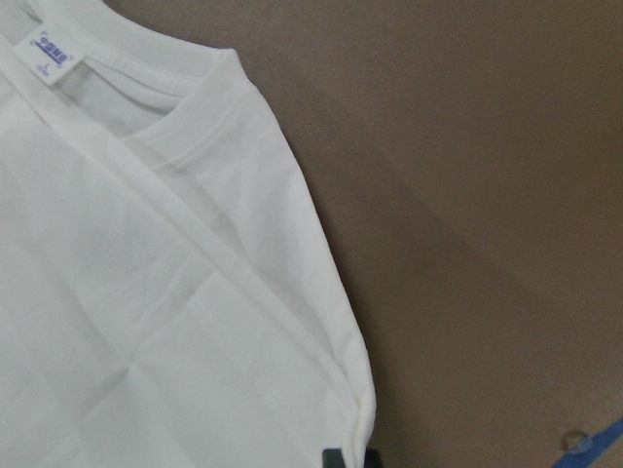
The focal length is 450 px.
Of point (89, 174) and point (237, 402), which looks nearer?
point (237, 402)

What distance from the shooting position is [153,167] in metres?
0.23

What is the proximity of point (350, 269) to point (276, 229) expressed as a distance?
0.04 m

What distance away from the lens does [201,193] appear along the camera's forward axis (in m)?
0.22

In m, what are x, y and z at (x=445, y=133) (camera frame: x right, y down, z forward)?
(0.062, -0.046, 0.210)

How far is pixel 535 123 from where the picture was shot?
205 mm

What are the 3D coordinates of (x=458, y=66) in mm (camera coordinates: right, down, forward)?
(69, -78, 212)

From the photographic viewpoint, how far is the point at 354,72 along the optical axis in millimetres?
218

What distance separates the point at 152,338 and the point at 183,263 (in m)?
0.04

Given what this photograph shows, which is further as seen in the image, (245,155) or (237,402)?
(245,155)

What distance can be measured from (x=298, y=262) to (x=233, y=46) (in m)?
0.12

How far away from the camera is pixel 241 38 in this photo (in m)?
0.23

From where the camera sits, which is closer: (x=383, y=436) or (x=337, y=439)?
(x=337, y=439)

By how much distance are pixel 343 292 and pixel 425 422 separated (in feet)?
0.24

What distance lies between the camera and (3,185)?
0.24 m

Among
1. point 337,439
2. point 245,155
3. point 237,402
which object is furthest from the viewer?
point 245,155

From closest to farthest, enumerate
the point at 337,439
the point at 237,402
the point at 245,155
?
the point at 337,439 → the point at 237,402 → the point at 245,155

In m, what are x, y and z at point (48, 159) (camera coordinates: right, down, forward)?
(-0.137, -0.038, 0.233)

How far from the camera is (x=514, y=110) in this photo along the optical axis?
8.15 inches

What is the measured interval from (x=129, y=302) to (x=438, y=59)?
19.0 cm

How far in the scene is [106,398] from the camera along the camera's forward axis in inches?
8.70

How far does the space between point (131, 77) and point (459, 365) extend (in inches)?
8.32

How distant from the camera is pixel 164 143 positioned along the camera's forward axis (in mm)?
227
